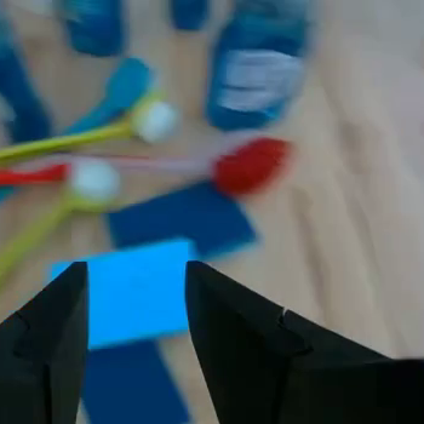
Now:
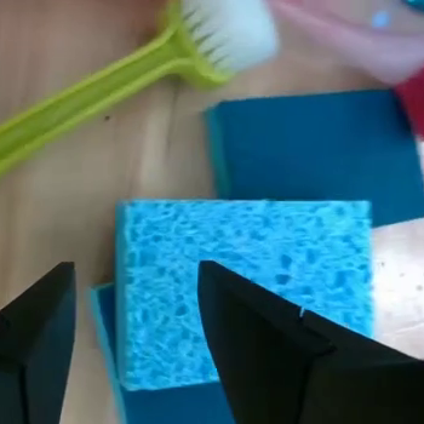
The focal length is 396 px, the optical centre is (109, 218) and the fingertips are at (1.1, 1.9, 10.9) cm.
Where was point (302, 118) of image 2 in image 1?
[154, 209]
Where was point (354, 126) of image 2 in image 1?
[187, 205]
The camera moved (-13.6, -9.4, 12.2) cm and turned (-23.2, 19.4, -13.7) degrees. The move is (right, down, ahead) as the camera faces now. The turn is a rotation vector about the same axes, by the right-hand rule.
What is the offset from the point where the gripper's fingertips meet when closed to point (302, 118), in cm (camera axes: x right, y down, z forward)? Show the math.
Same point in image 1: (154, 209)
Lens distortion: small
Without the rotation = (154, 209) rotated by (23.2, -19.4, 13.7) degrees = (38, 31)
Disparity in x = 38 - 302 = -264 px
Pixels from centre = 38 - 109 = -71 px
Depth = (focal length * move right - pixels from centre * move ahead) / disparity = (396 * (-13.6) - (-71) * 12.2) / (-264) = (-5385.6 - (-866.2)) / (-264) = -4519.4 / (-264) = 17.1 cm
Right of the camera = (x - centre x) * depth / focal length = (302 - 109) * 17.1 / 396 = 8.3 cm
Down from the camera = (y - centre y) * depth / focal length = (118 - 218) * 17.1 / 396 = -4.3 cm
Offset = (right, down, depth) - fingertips = (8.3, -4.3, 17.1) - (1.1, 1.9, 10.9) = (7.2, -6.2, 6.2) cm
Between the fingers? no
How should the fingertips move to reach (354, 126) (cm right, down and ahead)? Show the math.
Same point in image 1: (187, 205)
Lens distortion: small
Without the rotation = (187, 205) rotated by (23.2, -19.4, 13.7) degrees = (74, 38)
Disparity in x = 74 - 354 = -280 px
Pixels from centre = 74 - 109 = -35 px
Depth = (focal length * move right - pixels from centre * move ahead) / disparity = (396 * (-13.6) - (-35) * 12.2) / (-280) = (-5385.6 - (-427)) / (-280) = -4958.6 / (-280) = 17.7 cm
Right of the camera ~ 11.1 cm
Down from the camera ~ -4.2 cm
Offset = (right, down, depth) - fingertips = (11.1, -4.2, 17.7) - (1.1, 1.9, 10.9) = (10.0, -6.1, 6.8) cm
Between the fingers? no
